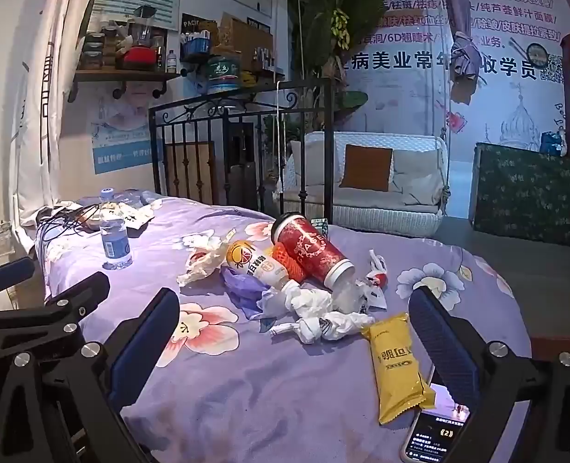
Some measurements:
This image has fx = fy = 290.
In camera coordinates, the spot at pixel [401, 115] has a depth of 2.38 metres.
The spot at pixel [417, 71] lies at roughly 2.16 metres from the camera.
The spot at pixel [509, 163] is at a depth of 1.66 metres.
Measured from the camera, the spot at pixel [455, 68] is 1.71 metres away.
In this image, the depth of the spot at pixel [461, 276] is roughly 0.47 metres.
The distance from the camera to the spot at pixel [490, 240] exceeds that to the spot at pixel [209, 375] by 1.49 metres.
